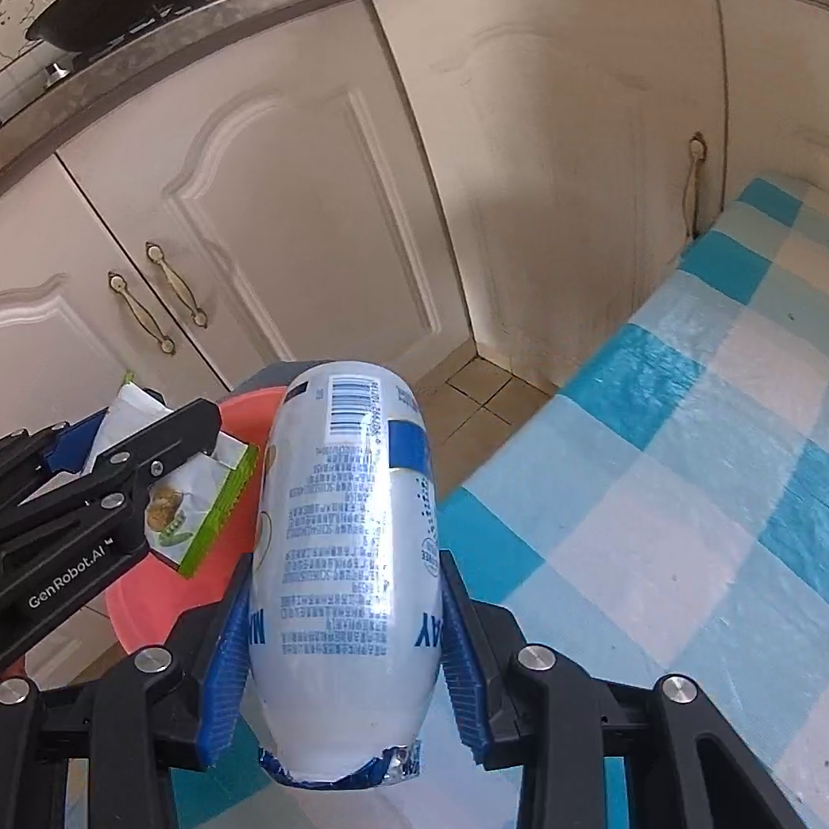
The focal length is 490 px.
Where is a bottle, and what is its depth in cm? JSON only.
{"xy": [346, 592], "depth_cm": 8.6}
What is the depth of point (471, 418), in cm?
91.1
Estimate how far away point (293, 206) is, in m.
0.55
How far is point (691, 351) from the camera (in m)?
0.17
